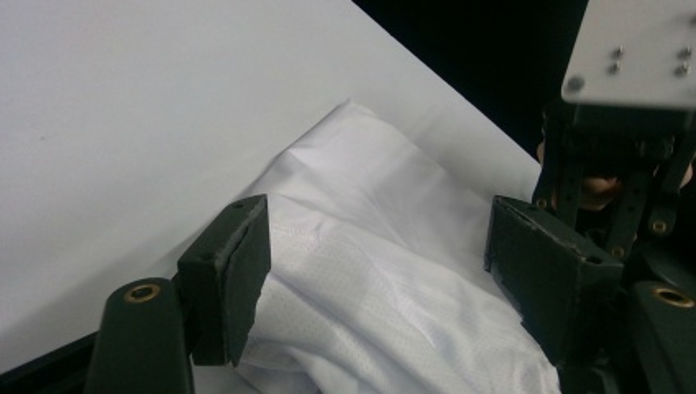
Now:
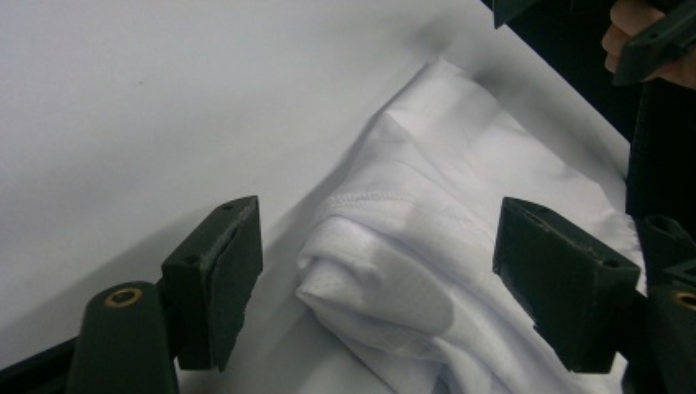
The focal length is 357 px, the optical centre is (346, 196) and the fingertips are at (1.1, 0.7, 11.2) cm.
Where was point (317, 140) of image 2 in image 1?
[216, 181]
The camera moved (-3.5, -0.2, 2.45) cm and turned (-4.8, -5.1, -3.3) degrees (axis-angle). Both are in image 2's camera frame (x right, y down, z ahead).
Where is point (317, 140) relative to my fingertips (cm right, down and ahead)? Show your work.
In image 1: (216, 181)
Lens distortion: small
Corrected for the turn = (216, 181) rotated by (4.8, 5.1, 3.3) degrees = (252, 145)
Disparity in x = 252 - 317 = -65 px
Pixels from centre = 252 - 346 = -94 px
Depth = (focal length · move right - pixels from centre · move ahead) / disparity = (357 · (-3.5) - (-94) · 2.45) / (-65) = (-1249.5 - (-230.3)) / (-65) = -1019.2 / (-65) = 15.7 cm
Right of the camera = (x - centre x) · depth / focal length = (317 - 346) · 15.7 / 357 = -1.3 cm
Down from the camera = (y - centre y) · depth / focal length = (140 - 196) · 15.7 / 357 = -2.5 cm
Offset = (right, down, depth) - fingertips = (-1.3, -2.5, 15.7) - (1.1, 0.7, 11.2) = (-2.4, -3.2, 4.5) cm
Would the fingertips close on that exact spot? no
